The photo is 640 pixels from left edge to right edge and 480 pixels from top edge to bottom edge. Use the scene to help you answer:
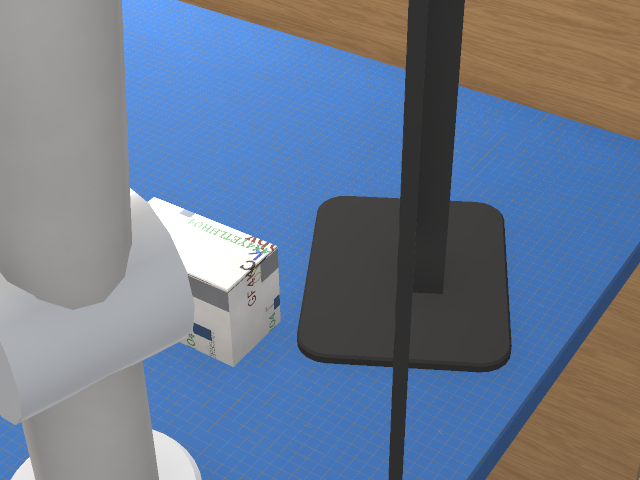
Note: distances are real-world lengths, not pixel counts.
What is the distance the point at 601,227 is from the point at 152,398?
438 millimetres

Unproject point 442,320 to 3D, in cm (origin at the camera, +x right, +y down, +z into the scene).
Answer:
(9.9, 6.5, 91.0)

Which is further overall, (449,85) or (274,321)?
(274,321)

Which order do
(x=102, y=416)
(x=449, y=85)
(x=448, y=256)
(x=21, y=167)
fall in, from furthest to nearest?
(x=448, y=256), (x=449, y=85), (x=102, y=416), (x=21, y=167)

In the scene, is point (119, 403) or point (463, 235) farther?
point (463, 235)

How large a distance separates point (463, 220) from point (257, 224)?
187 millimetres

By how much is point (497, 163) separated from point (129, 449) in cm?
55.8

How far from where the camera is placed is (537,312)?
932 mm

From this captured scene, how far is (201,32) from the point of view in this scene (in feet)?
4.40

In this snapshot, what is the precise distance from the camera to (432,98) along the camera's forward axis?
826 mm

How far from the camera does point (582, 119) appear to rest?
1.17 metres

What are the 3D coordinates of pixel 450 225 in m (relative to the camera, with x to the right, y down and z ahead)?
(0.117, -0.013, 1.012)

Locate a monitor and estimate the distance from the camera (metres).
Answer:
[367, 247], 0.987 metres

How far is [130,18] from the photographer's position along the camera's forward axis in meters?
1.37

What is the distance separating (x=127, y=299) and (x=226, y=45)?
29.69 inches

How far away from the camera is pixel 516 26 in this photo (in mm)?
1155

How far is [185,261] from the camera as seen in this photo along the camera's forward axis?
862 millimetres

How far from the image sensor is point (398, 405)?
0.63 m
